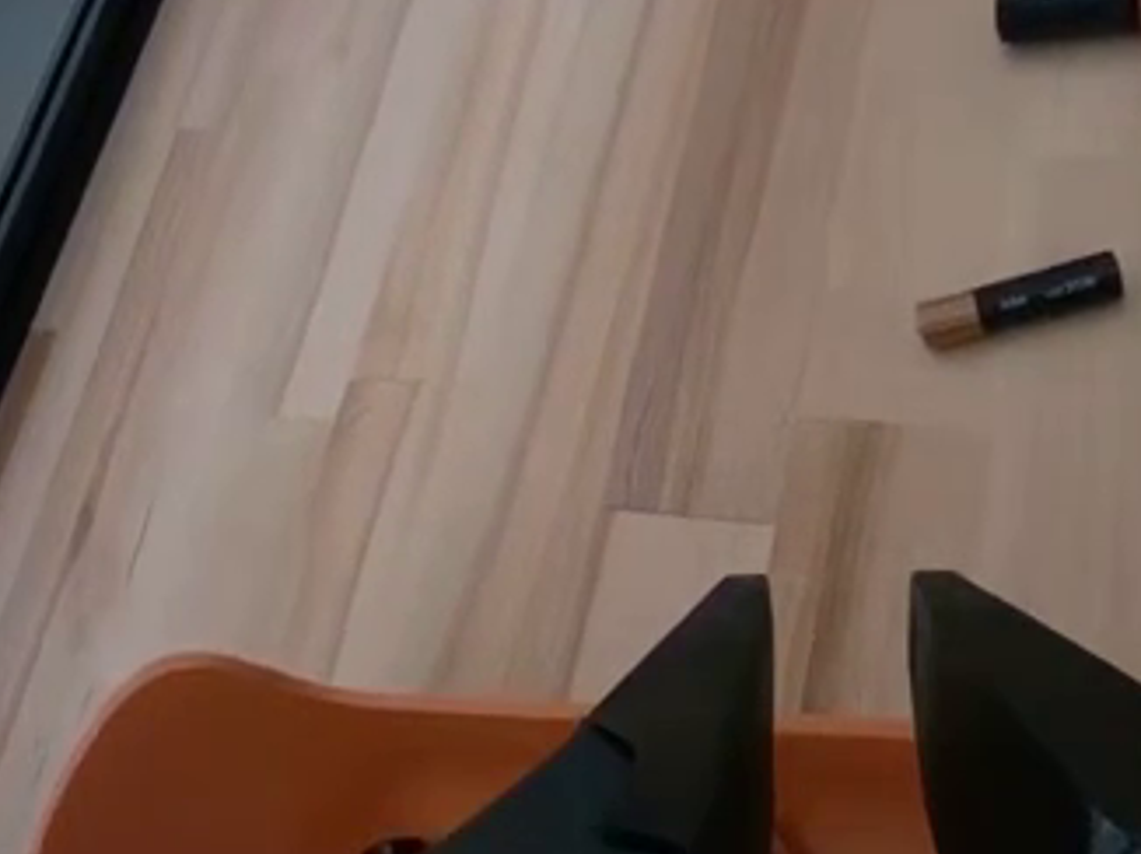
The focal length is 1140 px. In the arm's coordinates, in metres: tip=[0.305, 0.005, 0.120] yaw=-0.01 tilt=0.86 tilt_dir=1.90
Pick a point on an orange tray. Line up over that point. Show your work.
Orange tray: at (295, 789)
Going straight down, the gripper lands at: (1012, 799)
Gap right in the picture ≈ -0.138 m
Gap up in the picture ≈ 0.004 m
Picture right, in the arm's axes = (cos(yaw), sin(yaw)) = (cos(-0.01), sin(-0.01)) = (1.000, -0.010)
Picture up, in the arm's axes = (-sin(yaw), cos(yaw)) = (0.010, 1.000)
Move = gap right · picture right + gap up · picture up = -0.138 · (1.000, -0.010) + 0.004 · (0.010, 1.000) = (-0.138, 0.005) m
Goal = tip + move = (0.305, 0.005) + (-0.138, 0.005) = (0.167, 0.010) m
Length of the move = √((-0.138)² + 0.005²) = 0.138 m
Lined up already (within 0.02 m)? 0.138 ≥ 0.02, so no
